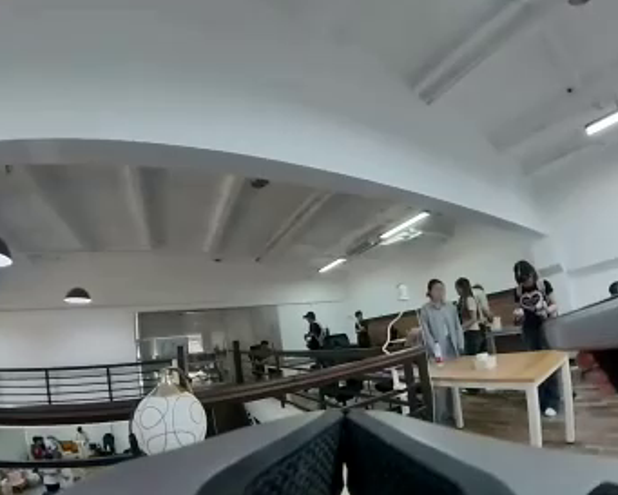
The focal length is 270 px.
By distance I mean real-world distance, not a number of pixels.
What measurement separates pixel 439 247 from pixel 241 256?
4541mm

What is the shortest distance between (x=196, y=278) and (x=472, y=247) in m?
5.892

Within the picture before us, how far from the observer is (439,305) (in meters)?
2.839

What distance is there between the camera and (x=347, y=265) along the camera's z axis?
22.061 feet

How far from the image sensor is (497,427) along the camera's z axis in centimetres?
198.9

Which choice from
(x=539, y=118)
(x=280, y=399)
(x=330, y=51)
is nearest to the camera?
(x=330, y=51)

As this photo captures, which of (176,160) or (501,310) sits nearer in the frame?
(176,160)

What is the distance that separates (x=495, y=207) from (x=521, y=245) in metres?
1.945

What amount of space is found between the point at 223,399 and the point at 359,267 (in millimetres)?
5796

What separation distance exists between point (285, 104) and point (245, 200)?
2.979m

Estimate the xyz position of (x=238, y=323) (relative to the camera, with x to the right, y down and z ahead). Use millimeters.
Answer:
(-1699, 1782, 6267)

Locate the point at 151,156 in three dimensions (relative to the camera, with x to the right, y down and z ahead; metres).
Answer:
(-0.844, -0.496, 1.366)

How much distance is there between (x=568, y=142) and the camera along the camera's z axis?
10.041 ft

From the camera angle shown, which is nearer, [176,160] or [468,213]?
[176,160]

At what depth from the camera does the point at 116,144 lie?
122.5 cm

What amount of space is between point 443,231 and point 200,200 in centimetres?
457.6

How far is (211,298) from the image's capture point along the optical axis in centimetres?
601.3

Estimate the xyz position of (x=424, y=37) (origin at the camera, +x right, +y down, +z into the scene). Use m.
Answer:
(1.049, -2.050, 2.179)

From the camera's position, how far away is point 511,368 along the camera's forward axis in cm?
146.4

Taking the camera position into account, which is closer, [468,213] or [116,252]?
[468,213]

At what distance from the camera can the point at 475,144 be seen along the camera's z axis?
120.49 inches

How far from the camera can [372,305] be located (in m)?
6.590

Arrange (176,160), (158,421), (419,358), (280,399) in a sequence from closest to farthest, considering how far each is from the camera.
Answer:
(158,421)
(176,160)
(419,358)
(280,399)
